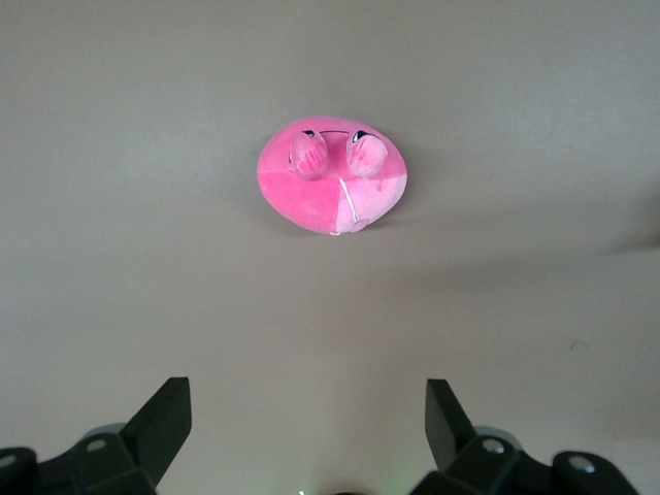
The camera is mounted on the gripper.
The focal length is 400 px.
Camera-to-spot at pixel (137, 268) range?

That's 62.4cm.

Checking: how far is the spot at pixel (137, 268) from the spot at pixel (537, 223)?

approx 61.7cm

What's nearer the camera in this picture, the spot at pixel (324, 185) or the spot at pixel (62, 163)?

Pretty sure it's the spot at pixel (324, 185).

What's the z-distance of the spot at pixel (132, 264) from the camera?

I'd estimate 62.3cm.

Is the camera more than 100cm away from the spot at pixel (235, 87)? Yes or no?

no

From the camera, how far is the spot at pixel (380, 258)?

61.0cm.

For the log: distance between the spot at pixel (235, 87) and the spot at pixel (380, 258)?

About 32.7cm.

